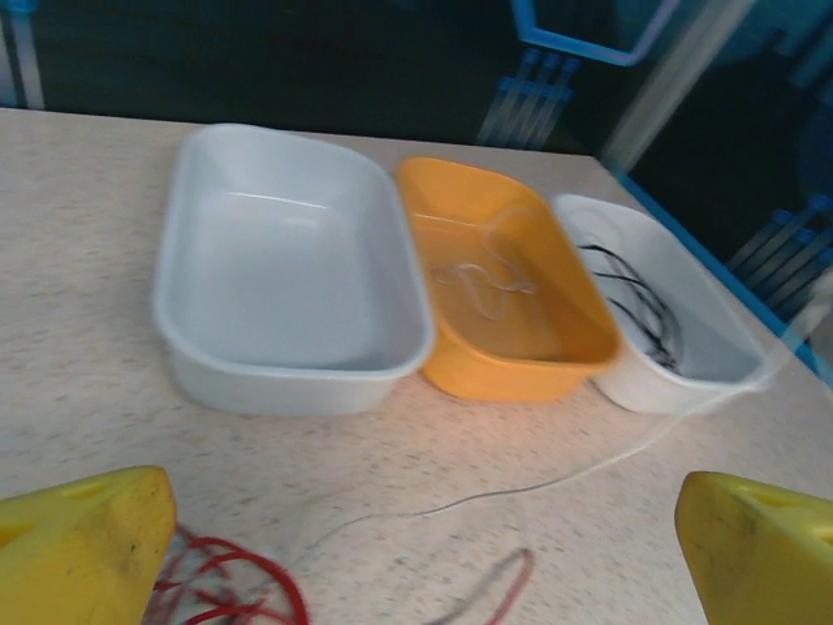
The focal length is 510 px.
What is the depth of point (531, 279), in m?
0.496
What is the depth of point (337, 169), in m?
0.445
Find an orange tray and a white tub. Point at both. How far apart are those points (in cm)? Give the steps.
Orange tray: pixel (525, 322), depth ≈ 46.3 cm
White tub: pixel (290, 300), depth ≈ 38.3 cm
Gap in the image plane ≈ 19.5 cm
Depth gap = 46.3 - 38.3 = 8.0 cm
Total distance = √(gap in the image plane² + depth gap²) = √(19.5² + 8.0²) = 21.1 cm
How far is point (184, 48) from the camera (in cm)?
45.3
